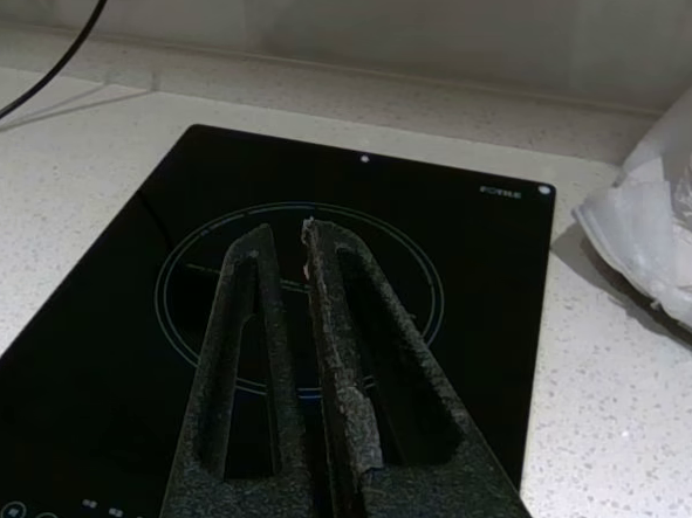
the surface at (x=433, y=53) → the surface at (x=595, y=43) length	12.3 cm
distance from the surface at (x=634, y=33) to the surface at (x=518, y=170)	12.9 cm
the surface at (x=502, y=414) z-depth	44.1 cm
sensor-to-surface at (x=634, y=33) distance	59.8 cm
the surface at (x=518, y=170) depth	63.1 cm
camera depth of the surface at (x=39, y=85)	65.1 cm
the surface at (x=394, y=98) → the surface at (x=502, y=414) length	32.5 cm
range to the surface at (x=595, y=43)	61.0 cm
